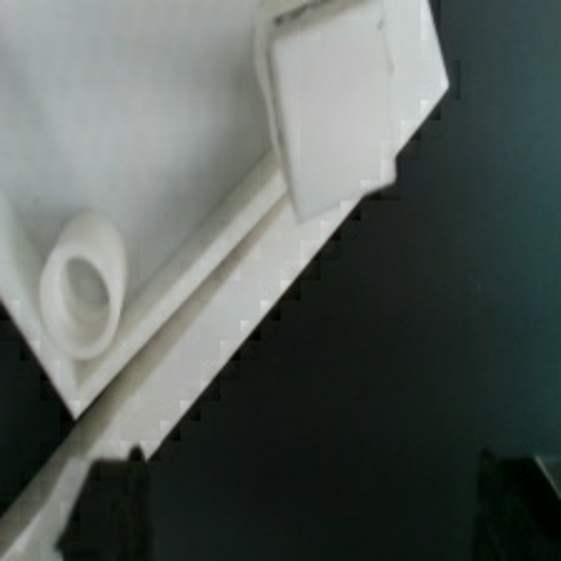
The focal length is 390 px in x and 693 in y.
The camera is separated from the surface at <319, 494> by 10 inches.
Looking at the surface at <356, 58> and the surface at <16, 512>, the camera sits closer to the surface at <356, 58>.
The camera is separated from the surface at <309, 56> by 4 inches.
